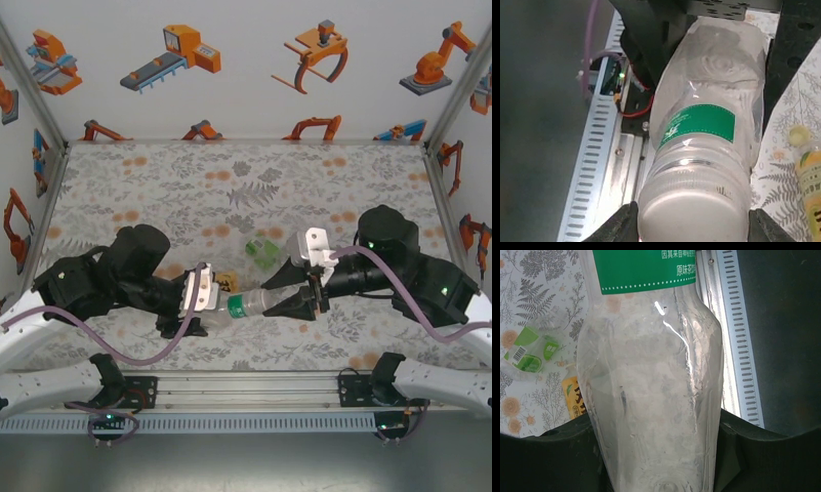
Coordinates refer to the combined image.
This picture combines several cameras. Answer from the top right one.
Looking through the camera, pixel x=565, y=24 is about 68.9 centimeters away.
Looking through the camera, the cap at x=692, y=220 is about 13.6 centimeters away.
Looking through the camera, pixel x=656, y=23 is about 21.4 centimeters away.
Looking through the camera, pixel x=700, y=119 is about 17.3 centimeters away.
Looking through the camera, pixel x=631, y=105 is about 58.6 centimeters away.
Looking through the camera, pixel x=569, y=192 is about 53.1 centimeters away.
